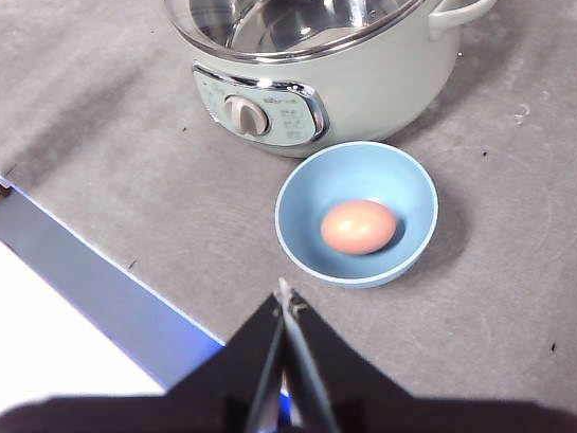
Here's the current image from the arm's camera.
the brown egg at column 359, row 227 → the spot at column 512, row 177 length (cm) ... 14
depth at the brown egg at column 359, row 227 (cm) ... 37
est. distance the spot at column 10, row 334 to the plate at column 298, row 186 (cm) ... 30
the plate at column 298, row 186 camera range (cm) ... 38
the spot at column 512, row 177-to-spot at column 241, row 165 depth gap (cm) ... 8
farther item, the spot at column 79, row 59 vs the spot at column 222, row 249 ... spot at column 79, row 59
